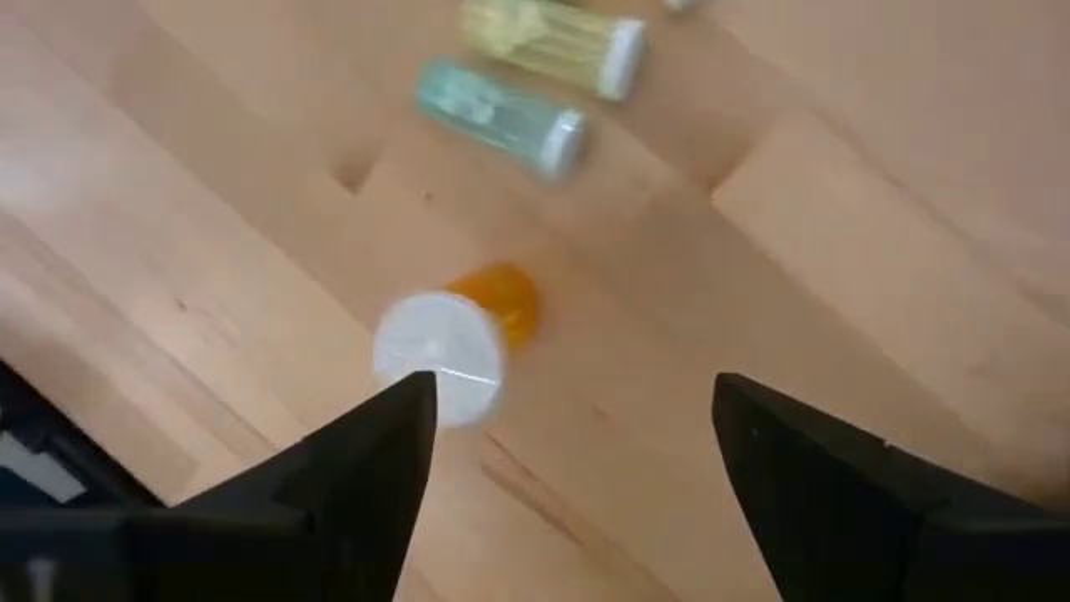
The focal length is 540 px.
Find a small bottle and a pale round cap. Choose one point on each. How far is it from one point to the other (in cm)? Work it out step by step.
Small bottle: pixel (510, 117), depth ≈ 19.0 cm
Pale round cap: pixel (559, 149), depth ≈ 18.3 cm
Offset in the image plane ≈ 2.1 cm
Depth offset = 19.0 − 18.3 = 0.7 cm
Distance = √(offset in the image plane² + depth offset²) = √(2.1² + 0.7²) = 2.2 cm
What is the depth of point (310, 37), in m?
0.219
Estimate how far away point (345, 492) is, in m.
0.062
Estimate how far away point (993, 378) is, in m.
0.184
